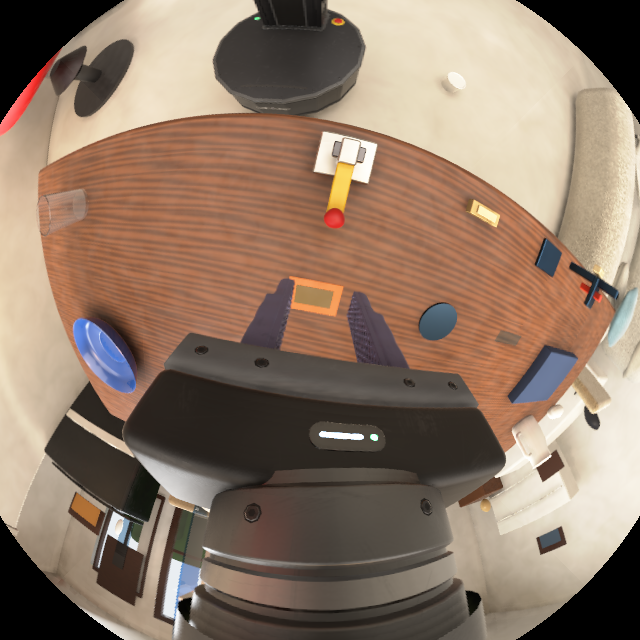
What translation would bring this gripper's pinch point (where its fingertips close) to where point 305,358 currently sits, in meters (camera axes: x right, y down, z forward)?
(-0.006, 0.030, -0.110)

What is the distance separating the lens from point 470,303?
0.34 meters

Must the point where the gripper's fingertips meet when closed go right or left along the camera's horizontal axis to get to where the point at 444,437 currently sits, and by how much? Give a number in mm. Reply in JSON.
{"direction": "right", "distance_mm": 34}

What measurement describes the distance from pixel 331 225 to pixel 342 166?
2.61 inches

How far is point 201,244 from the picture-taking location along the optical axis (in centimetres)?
29.2

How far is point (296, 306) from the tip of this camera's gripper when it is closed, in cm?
16.4

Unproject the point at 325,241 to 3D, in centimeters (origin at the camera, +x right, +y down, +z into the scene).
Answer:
(0.7, -10.6, 29.4)

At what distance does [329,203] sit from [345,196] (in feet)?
0.06

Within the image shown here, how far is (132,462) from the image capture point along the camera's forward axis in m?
1.17

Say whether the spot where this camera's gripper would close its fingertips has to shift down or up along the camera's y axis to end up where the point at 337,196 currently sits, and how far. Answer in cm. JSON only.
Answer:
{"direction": "up", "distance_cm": 11.2}

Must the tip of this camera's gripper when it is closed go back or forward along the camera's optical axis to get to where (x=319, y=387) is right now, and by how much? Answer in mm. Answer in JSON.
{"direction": "back", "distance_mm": 121}

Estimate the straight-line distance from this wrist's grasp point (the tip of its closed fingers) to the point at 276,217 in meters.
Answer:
0.16

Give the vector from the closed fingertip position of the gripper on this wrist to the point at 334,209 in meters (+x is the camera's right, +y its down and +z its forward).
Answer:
(0.013, -0.093, 0.023)

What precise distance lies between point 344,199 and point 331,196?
0.046ft

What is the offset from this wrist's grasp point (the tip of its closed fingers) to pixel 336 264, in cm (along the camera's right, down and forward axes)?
(2.2, -6.1, 12.6)

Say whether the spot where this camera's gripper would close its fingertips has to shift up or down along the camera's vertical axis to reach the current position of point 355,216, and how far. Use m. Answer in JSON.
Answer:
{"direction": "up", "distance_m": 0.119}

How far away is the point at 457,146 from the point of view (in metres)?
0.75

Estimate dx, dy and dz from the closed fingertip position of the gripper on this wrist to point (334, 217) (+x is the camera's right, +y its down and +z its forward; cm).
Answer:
(1.3, -8.4, 2.2)

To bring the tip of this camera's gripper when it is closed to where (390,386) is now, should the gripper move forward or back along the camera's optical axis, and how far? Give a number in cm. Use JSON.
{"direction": "back", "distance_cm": 11.5}

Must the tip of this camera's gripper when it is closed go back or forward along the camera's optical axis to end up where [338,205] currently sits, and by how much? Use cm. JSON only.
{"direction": "forward", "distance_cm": 3.2}
